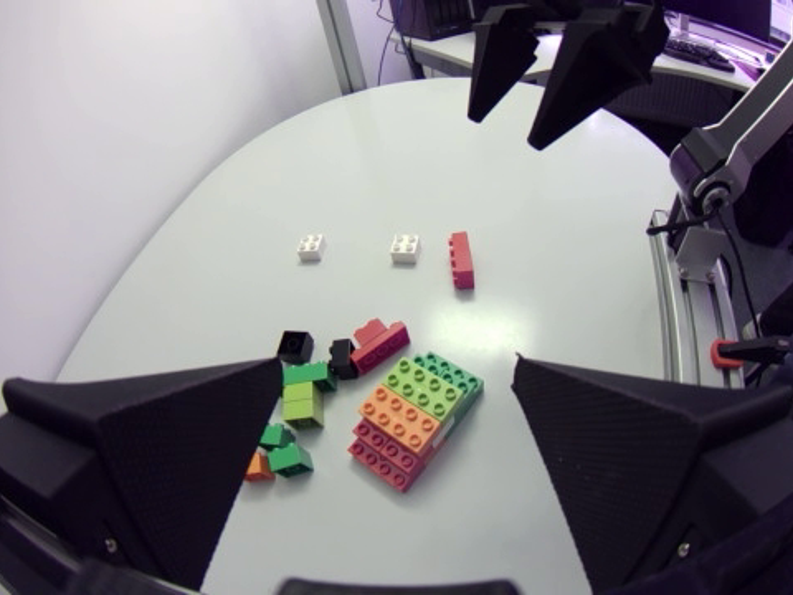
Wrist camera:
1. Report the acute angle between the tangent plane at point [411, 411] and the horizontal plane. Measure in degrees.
2
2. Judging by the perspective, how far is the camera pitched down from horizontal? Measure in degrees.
51
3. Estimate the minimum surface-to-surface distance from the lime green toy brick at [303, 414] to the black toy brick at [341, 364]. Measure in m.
0.03
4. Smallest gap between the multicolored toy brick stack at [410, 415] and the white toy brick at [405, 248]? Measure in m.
0.15
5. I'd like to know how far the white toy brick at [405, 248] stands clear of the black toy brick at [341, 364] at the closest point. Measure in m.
0.13
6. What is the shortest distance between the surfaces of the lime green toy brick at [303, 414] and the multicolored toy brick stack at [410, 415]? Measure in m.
0.04
